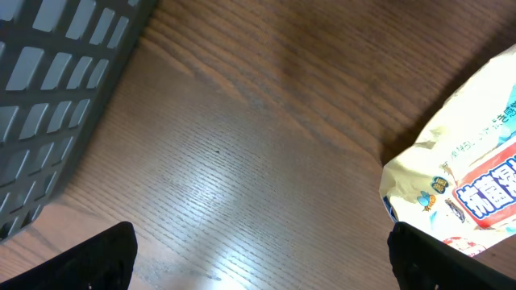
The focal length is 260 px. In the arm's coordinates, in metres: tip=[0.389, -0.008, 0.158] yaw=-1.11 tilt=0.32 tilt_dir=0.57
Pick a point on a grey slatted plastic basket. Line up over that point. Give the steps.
Grey slatted plastic basket: pixel (68, 39)
Going straight down, the gripper lands at: (265, 156)
Offset right in the image ≈ -0.115 m
Offset up in the image ≈ 0.087 m
Image right, in the arm's axes = (cos(yaw), sin(yaw)) = (cos(-1.11), sin(-1.11)) = (0.445, -0.896)
Image up, in the arm's axes = (-sin(yaw), cos(yaw)) = (0.896, 0.445)
Move = offset right × image right + offset up × image up = -0.115 × (0.445, -0.896) + 0.087 × (0.896, 0.445) = (0.027, 0.142) m
Target = tip + move = (0.389, -0.008) + (0.027, 0.142) = (0.416, 0.134) m
Distance to move = √(0.027² + 0.142²) = 0.145 m
Lined up before moving (within 0.02 m)? 0.145 ≥ 0.02, so no
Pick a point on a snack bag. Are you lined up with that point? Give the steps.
Snack bag: pixel (448, 182)
Going straight down, the gripper lands at: (265, 156)
Offset right in the image ≈ 0.156 m
Offset up in the image ≈ -0.013 m
Image right, in the arm's axes = (cos(yaw), sin(yaw)) = (cos(-1.11), sin(-1.11)) = (0.445, -0.896)
Image up, in the arm's axes = (-sin(yaw), cos(yaw)) = (0.896, 0.445)
Move = offset right × image right + offset up × image up = 0.156 × (0.445, -0.896) + (-0.013) × (0.896, 0.445) = (0.058, -0.146) m
Target = tip + move = (0.389, -0.008) + (0.058, -0.146) = (0.447, -0.154) m
Distance to move = √(0.058² + (-0.146)²) = 0.157 m
Lined up (within 0.02 m)? 0.157 ≥ 0.02, so no
